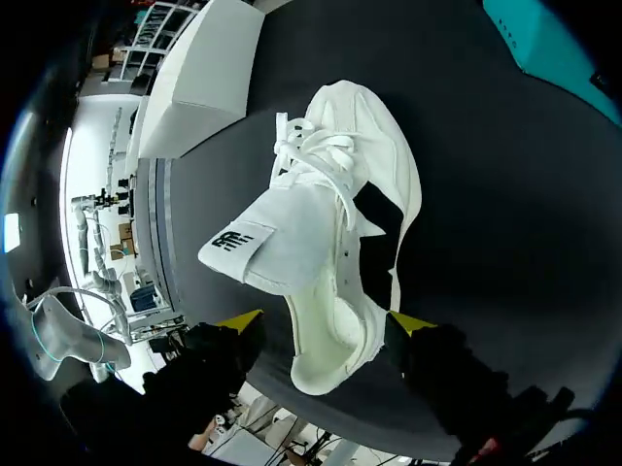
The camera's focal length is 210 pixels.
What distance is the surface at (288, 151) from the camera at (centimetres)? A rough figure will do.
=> 12 centimetres
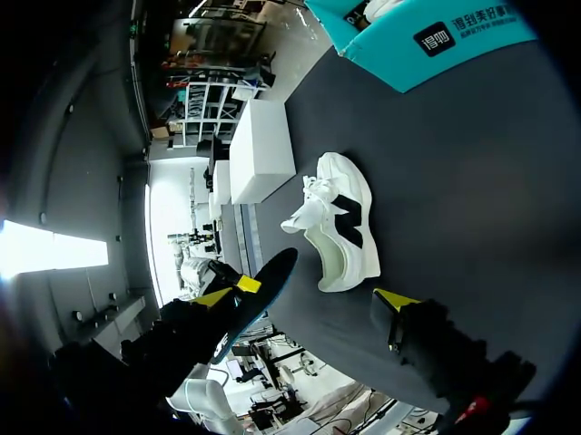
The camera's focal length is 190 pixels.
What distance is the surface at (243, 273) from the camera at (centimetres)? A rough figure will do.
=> 147 centimetres
